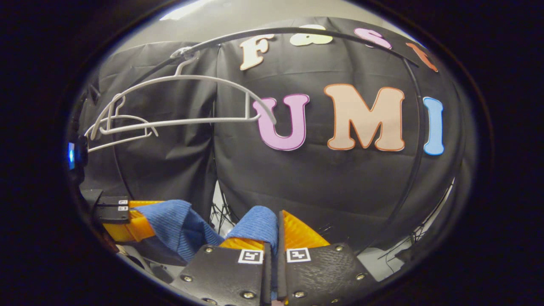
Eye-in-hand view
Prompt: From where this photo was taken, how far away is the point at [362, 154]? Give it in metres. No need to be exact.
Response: Somewhere near 0.47 metres.

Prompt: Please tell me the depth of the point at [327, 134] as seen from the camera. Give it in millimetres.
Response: Estimated at 526 millimetres.

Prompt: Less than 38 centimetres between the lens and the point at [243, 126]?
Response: No.

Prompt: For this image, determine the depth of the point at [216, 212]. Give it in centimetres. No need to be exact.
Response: Around 101 centimetres.

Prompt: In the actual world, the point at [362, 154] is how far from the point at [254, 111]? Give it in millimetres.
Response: approx 579 millimetres

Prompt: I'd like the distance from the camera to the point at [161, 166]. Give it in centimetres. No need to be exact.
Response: 55 centimetres or so.

